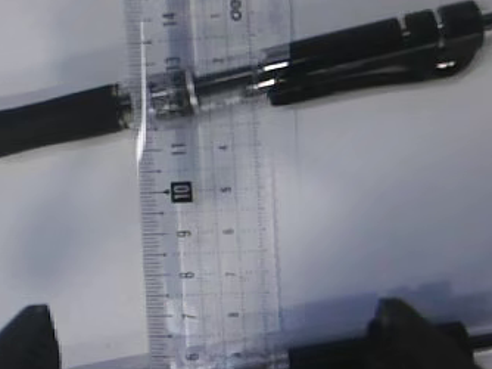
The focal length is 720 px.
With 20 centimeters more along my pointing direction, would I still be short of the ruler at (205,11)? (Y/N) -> N
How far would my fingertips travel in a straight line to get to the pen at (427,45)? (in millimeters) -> 83 millimeters away.
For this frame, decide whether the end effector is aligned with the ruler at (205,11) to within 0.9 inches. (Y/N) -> N
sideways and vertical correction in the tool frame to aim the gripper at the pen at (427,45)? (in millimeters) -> The gripper should go 51 millimeters right and 32 millimeters up.
